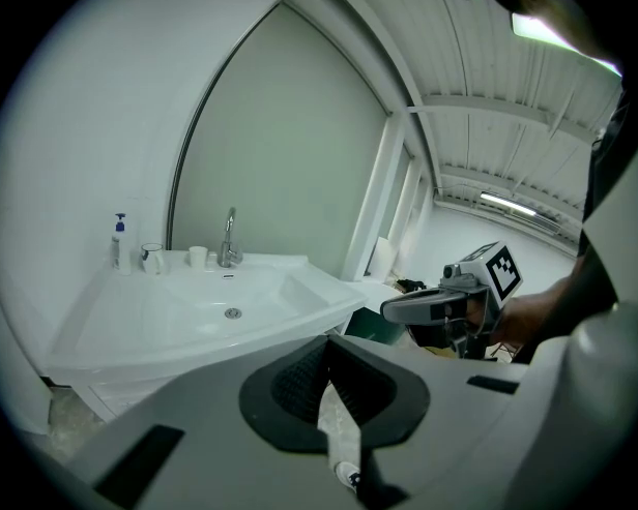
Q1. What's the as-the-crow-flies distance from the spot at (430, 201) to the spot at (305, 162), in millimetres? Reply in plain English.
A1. A straight line from the spot at (430, 201) to the spot at (305, 162) would be 3672mm long.

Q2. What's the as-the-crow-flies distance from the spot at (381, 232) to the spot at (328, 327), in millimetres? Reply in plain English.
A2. A straight line from the spot at (381, 232) to the spot at (328, 327) would be 1970mm long.

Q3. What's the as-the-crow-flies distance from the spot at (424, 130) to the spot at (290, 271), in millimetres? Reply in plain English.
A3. A straight line from the spot at (424, 130) to the spot at (290, 271) would be 2519mm long.

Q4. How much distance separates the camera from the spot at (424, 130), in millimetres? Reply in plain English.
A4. From the lens, the spot at (424, 130) is about 1560mm away.

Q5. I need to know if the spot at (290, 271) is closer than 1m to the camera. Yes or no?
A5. yes

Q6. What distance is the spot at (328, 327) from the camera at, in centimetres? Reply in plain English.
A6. The distance from the camera to the spot at (328, 327) is 61.5cm.

